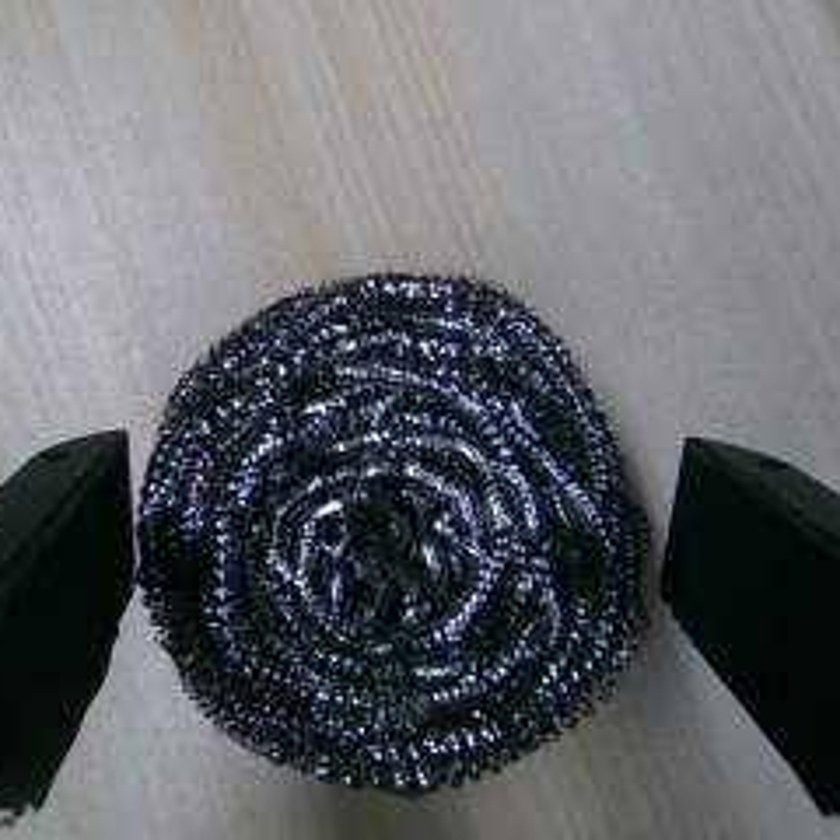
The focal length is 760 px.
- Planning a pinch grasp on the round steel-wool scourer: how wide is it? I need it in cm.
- 5.5 cm
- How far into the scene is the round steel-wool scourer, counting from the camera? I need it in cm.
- 7.9 cm
